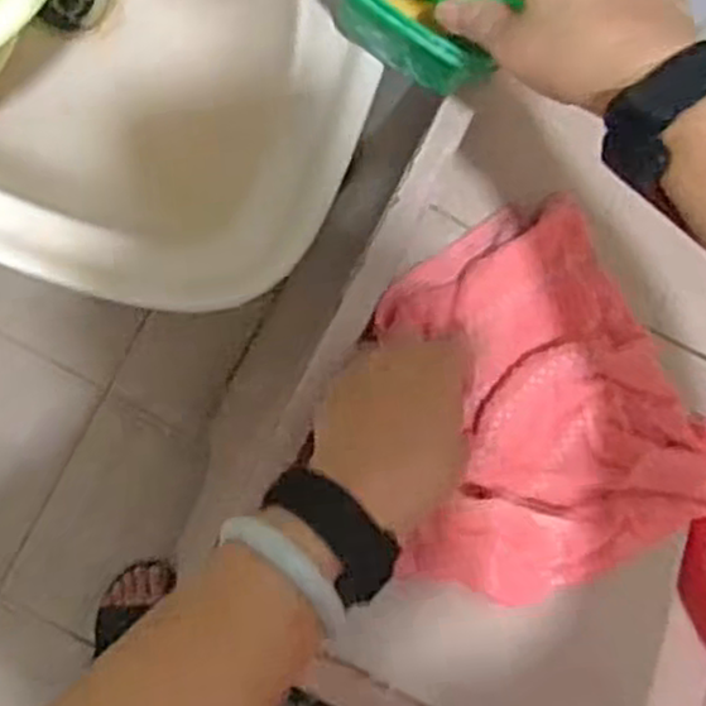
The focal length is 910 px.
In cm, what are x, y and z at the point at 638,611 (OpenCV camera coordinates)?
(17.7, 16.0, 62.4)

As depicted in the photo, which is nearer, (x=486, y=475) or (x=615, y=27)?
(x=615, y=27)

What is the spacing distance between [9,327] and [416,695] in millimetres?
890

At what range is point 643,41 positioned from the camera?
36.8 centimetres

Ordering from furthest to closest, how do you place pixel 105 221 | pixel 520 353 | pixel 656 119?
1. pixel 520 353
2. pixel 105 221
3. pixel 656 119

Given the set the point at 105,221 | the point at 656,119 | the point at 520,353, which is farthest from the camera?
the point at 520,353

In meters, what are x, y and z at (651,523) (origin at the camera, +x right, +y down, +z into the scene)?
(0.188, 0.106, 0.630)

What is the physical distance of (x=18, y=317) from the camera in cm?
124.0

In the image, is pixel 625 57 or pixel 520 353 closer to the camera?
pixel 625 57

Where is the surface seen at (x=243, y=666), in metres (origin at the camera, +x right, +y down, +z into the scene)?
(-0.045, 0.121, 0.373)

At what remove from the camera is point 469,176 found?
2.267ft

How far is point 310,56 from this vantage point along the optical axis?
1.837ft

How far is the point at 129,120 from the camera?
62.6cm

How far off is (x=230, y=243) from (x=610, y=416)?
0.910 ft

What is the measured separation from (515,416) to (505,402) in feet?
0.04

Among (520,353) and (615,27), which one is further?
(520,353)

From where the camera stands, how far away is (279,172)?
0.56 meters

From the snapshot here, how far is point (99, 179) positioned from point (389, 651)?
1.129 ft

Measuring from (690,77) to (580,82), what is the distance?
0.142ft

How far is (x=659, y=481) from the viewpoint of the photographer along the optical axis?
2.074 ft

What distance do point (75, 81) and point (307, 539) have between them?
415 millimetres

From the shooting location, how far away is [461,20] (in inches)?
17.25

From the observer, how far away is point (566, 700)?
59.1 cm
